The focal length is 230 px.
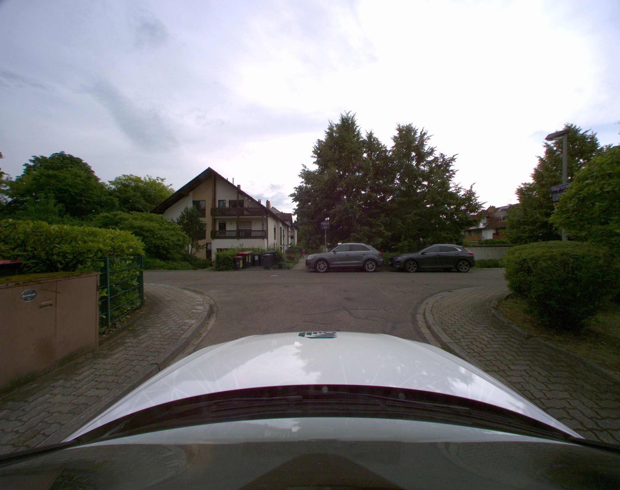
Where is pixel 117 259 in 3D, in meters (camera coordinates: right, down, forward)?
(-3.32, 0.26, 3.91)

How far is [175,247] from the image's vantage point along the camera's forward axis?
62.4ft

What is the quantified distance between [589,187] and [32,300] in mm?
5923

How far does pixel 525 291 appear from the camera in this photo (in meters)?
3.84

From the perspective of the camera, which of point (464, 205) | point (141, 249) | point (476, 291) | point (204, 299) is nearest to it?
point (141, 249)

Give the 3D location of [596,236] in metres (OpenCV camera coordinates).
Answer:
(2.98, -0.08, 2.45)

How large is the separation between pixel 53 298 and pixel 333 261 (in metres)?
10.6

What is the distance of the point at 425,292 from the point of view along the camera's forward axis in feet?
24.1

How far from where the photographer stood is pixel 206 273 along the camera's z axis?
1321cm

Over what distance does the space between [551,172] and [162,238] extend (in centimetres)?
3013

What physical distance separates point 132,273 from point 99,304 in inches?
53.2

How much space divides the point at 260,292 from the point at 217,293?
4.57ft

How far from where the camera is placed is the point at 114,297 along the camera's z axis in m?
3.75

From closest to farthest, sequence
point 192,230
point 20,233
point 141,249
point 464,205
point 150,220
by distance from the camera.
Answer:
1. point 20,233
2. point 141,249
3. point 464,205
4. point 150,220
5. point 192,230

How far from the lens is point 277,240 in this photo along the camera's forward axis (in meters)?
38.9

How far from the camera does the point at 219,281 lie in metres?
9.70

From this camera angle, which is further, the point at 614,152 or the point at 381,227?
the point at 381,227

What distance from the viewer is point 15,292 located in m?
2.31

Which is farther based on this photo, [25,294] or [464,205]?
[464,205]

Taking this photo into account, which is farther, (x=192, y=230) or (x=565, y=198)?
(x=192, y=230)

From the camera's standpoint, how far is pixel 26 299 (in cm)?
241

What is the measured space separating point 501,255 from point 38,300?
683 centimetres

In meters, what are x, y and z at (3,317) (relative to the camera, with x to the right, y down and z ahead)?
(-2.99, 0.70, 2.23)
